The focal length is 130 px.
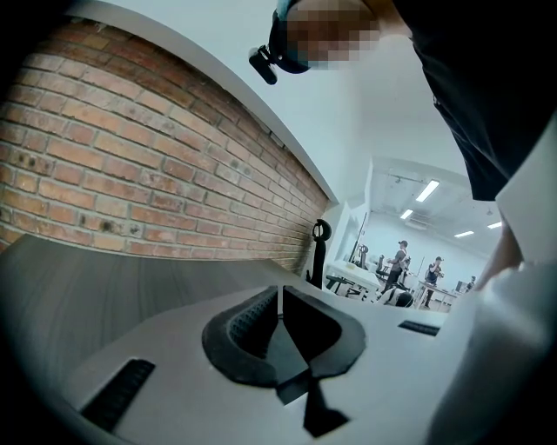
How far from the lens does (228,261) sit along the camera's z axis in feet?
1.947

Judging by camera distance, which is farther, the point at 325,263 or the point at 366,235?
the point at 366,235

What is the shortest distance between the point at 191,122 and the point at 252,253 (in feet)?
2.241

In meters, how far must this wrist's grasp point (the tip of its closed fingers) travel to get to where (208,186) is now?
0.477

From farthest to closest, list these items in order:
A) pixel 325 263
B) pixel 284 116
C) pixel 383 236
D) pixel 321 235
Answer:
1. pixel 383 236
2. pixel 325 263
3. pixel 321 235
4. pixel 284 116

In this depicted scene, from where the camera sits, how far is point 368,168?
1101 mm

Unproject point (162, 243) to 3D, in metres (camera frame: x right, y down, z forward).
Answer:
(-0.415, 0.081, 0.373)

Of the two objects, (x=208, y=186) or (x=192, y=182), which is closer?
(x=192, y=182)

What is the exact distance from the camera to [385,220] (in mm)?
3288

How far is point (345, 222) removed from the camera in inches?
52.95

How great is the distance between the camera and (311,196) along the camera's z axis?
1071 millimetres

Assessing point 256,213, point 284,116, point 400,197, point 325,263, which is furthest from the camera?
point 400,197

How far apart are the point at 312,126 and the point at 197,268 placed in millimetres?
852

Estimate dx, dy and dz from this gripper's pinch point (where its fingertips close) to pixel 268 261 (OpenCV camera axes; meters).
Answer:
(-0.075, 0.198, 0.687)

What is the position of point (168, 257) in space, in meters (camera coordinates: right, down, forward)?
(-0.413, 0.138, 0.396)

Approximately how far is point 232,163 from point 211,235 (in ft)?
1.037

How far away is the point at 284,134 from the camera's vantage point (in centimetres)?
52.9

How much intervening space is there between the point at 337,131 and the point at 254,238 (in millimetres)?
958

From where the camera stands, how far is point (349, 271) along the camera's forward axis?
1167mm

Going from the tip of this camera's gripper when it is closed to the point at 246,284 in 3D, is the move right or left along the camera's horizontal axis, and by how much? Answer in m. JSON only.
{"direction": "left", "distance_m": 0.134}

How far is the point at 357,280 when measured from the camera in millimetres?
1081

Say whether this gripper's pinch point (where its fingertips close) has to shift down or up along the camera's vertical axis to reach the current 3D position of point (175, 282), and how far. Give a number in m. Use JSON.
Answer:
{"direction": "down", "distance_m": 0.132}

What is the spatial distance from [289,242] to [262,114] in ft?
2.799

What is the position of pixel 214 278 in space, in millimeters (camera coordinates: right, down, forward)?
(-233, 208, 424)

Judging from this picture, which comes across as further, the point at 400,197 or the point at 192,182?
the point at 400,197

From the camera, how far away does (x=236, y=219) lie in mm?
598

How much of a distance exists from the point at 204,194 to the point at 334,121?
0.949m
